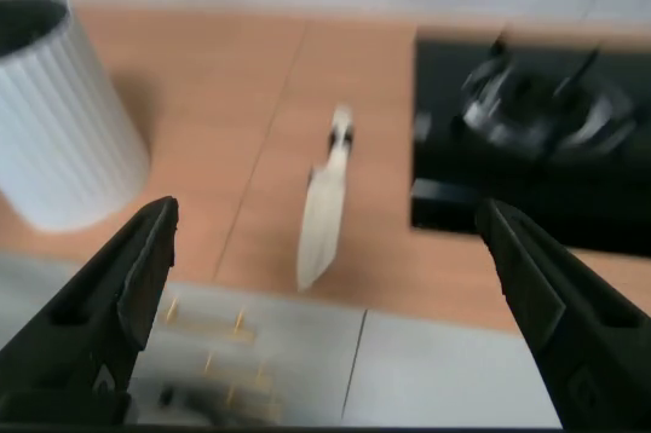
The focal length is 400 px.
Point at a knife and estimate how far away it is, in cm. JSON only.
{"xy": [322, 217], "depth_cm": 42.7}
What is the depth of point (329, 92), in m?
0.569
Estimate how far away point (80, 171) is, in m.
0.394
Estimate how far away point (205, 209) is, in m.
0.455
